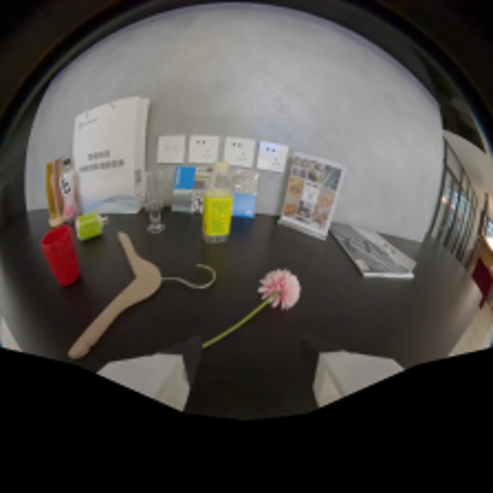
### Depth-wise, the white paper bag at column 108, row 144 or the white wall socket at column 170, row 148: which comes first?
white paper bag

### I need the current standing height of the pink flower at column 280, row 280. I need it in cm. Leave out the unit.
4.0

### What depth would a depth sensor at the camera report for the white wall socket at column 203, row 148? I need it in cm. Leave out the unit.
48.8

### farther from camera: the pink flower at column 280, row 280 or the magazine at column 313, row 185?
magazine

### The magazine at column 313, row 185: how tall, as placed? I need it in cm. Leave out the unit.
19.8

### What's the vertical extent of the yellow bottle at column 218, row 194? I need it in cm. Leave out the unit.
15.7

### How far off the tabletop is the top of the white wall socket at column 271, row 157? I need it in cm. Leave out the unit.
22.2

